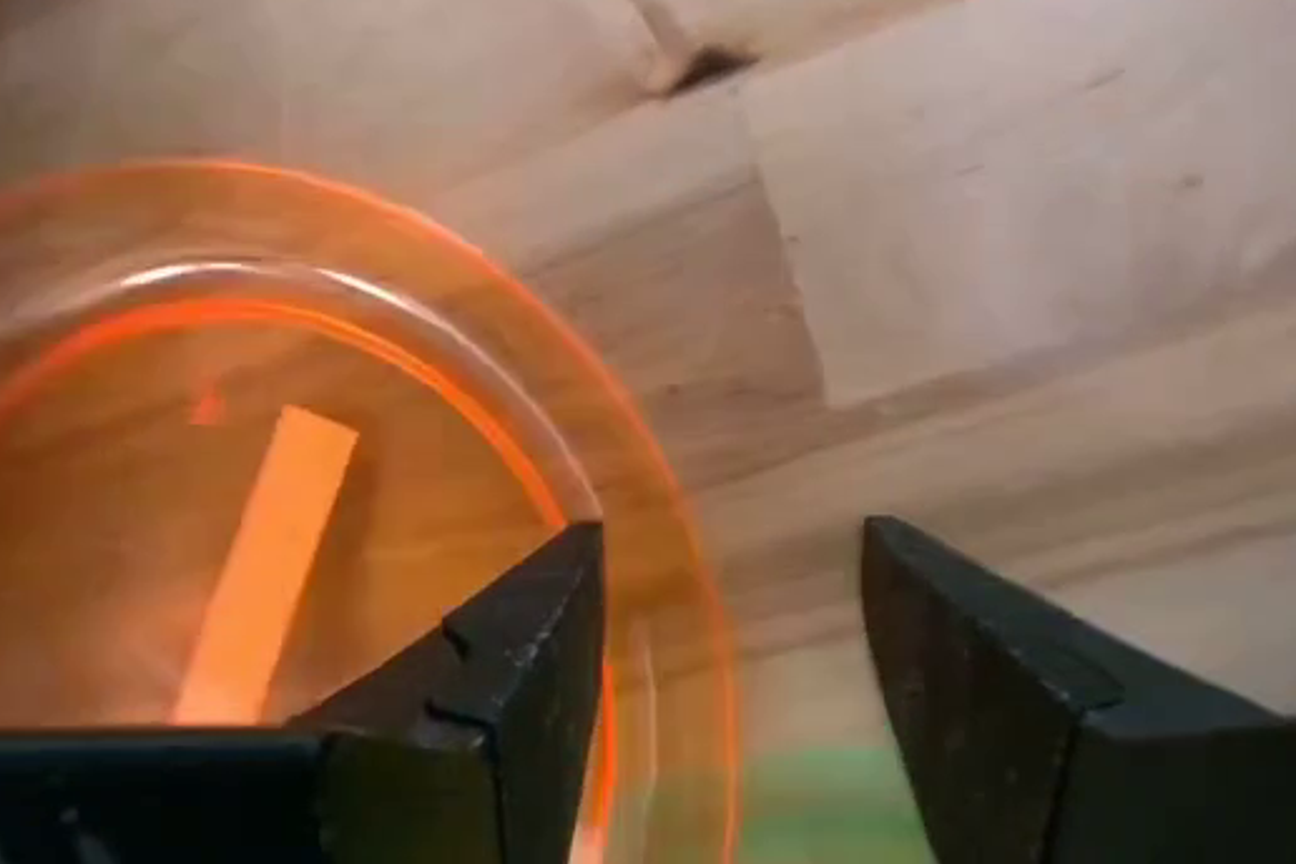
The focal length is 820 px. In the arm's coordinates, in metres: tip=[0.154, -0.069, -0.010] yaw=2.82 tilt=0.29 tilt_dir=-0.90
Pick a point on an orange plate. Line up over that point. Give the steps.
Orange plate: at (116, 541)
Going straight down, the gripper lands at: (749, 531)
Error right in the picture ≈ -0.106 m
Error up in the picture ≈ -0.010 m
Picture right, in the arm's axes = (cos(yaw), sin(yaw)) = (cos(2.82), sin(2.82)) = (-0.949, 0.316)
Picture up, in the arm's axes = (-sin(yaw), cos(yaw)) = (-0.316, -0.949)
Move = error right × picture right + error up × picture up = -0.106 × (-0.949, 0.316) + (-0.010) × (-0.316, -0.949) = (0.104, -0.024) m
New position = tip + move = (0.154, -0.069) + (0.104, -0.024) = (0.258, -0.093) m
Length of the move = √(0.104² + (-0.024)²) = 0.107 m
Lined up before moving (within 0.02 m)? 0.107 ≥ 0.02, so no
